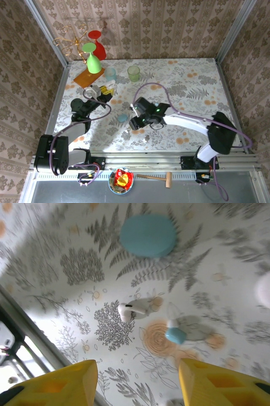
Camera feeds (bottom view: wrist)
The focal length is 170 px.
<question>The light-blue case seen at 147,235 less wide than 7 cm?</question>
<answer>yes</answer>
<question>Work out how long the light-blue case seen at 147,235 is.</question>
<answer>That's around 6.0 cm.</answer>
